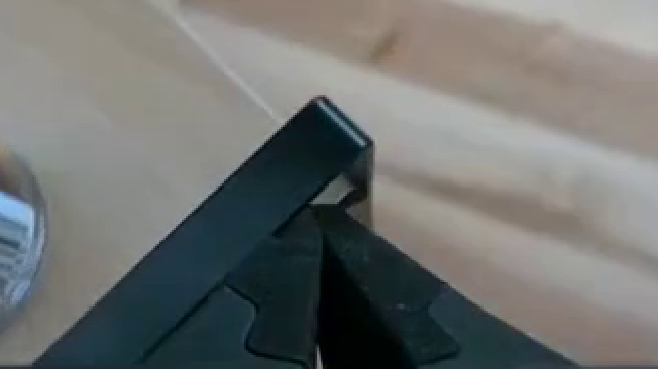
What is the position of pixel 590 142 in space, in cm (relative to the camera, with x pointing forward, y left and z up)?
(27.8, -10.5, 1.8)

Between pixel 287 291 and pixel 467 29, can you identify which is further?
pixel 467 29

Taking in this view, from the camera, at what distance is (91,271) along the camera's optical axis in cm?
27.6

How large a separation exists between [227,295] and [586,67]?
0.825ft

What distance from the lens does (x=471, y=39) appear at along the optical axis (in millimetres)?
290

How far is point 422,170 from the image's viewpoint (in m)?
0.279

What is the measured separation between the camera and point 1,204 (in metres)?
0.235

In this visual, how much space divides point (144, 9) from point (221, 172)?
0.301 ft

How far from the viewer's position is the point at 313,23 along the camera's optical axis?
296 mm

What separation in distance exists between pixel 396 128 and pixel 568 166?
6.9 centimetres

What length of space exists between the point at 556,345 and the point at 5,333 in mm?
222

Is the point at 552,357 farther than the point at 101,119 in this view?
No

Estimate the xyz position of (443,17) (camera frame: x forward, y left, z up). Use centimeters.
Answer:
(29.3, -5.0, 7.5)

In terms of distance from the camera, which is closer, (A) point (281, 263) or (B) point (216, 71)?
(A) point (281, 263)

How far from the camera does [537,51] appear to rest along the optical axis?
28.8cm

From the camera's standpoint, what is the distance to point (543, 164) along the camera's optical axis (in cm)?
27.7

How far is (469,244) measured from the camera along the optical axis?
0.890 ft

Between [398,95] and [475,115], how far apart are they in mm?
33

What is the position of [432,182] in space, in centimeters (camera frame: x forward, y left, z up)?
(27.7, -4.2, 0.1)

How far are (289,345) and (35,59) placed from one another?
28.5 cm

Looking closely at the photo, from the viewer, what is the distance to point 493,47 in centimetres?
28.9
